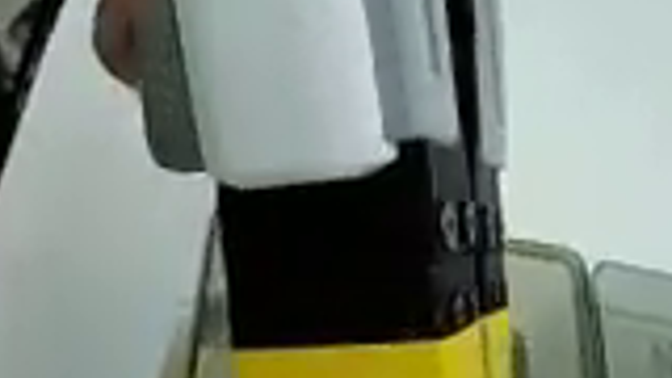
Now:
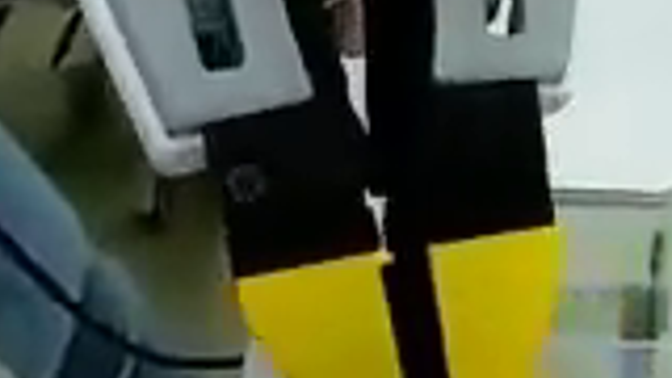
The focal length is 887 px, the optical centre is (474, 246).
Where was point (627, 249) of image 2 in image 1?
hidden
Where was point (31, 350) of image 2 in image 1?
out of view
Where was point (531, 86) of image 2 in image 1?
moved
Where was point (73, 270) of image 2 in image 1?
out of view
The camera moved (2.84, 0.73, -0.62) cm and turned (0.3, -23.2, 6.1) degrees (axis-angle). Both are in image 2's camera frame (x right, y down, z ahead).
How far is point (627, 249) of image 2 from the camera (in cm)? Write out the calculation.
In image 1: hidden, so can't triangulate
Depth ≈ 28.3 cm
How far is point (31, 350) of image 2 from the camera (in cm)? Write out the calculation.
In image 1: out of view, so can't triangulate
Depth ≈ 31.9 cm
